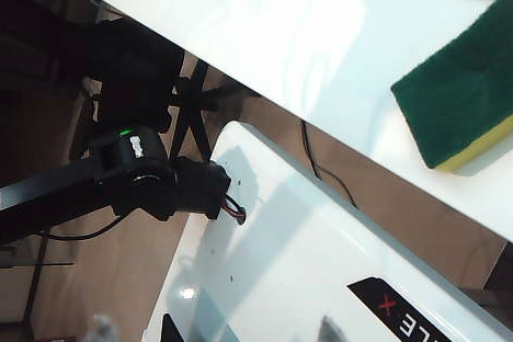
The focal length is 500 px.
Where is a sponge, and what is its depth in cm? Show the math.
Position in the image: (510, 68)
Edges: (457, 37), (512, 130)
Apparent size = sqrt((512 - 457)^2 + (130 - 37)^2) = 108 px
True size: about 6.8 cm
Depth = focal length * true size / apparent size = 500 * 6.8 / 108 = 31.5 cm
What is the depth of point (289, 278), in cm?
47.2
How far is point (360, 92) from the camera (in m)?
0.429
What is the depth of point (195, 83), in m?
2.101
